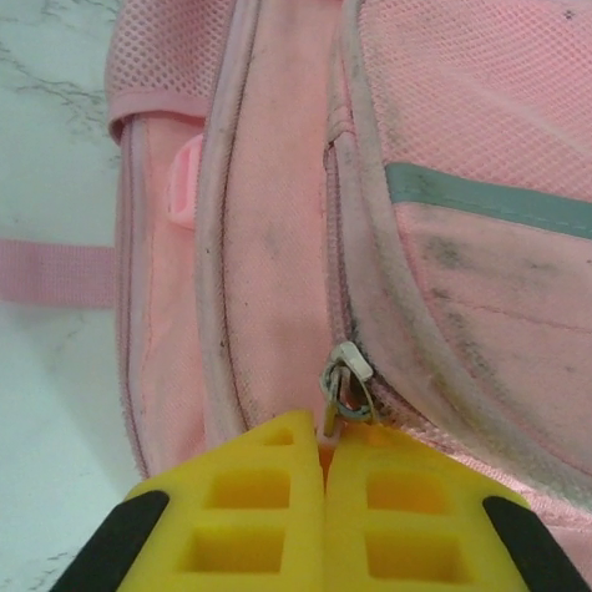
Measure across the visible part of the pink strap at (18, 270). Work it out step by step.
Actual span ≈ 2.4 cm
Edge pixels: (16, 301), (20, 240)
Span in pixels = √((20 − 16)² + (301 − 240)²) = 61 px
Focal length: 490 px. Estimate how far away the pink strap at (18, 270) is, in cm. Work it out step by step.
Depth = focal length × actual span / span in pixels = 490 × 2.4 / 61 = 19.3 cm
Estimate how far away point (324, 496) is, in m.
0.06
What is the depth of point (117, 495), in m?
0.18
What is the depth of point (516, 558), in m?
0.05
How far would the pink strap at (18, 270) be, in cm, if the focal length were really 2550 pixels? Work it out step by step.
Depth = focal length × actual span / span in pixels = 2550 × 2.4 / 61 = 100.3 cm
